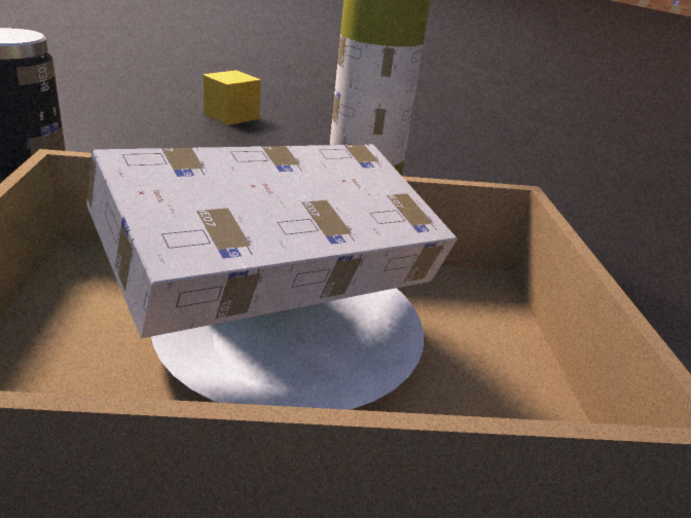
- nearest pick (the block @ 231,97, the jar @ 10,95): jar
- nearest pick (the spot at 394,26, the box @ 256,229): box @ 256,229
- nearest pick (the spot at 383,140, the spot at 313,117): spot at 383,140
